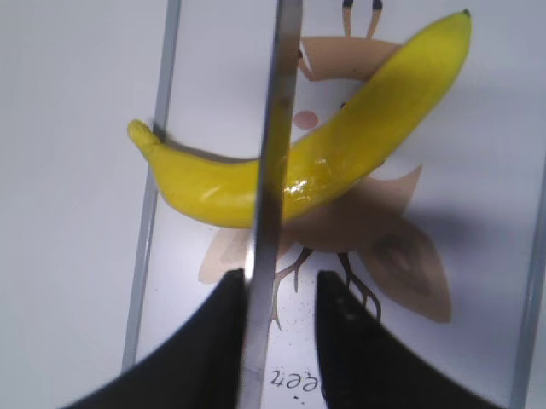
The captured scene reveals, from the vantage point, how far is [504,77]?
225 millimetres

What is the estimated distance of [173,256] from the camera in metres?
0.242

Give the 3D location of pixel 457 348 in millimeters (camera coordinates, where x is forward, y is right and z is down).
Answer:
(223, 97, 84)

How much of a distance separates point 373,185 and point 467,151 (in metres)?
0.052

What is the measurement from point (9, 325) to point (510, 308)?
11.28 inches

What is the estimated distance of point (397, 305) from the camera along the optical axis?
22.7cm

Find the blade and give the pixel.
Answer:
(273, 128)

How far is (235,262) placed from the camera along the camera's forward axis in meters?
0.238

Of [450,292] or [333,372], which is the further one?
[450,292]

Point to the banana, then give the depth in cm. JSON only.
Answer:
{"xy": [359, 128], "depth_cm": 20.1}

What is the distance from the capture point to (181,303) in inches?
9.45

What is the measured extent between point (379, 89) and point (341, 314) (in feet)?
0.455

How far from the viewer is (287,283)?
0.765 feet

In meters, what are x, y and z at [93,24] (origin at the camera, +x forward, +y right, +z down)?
(0.257, -0.109, -0.101)

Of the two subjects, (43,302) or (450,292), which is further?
(43,302)

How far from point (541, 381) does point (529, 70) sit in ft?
0.541

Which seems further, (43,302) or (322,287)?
(43,302)

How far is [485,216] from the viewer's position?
0.224 m

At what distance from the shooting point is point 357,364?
75mm
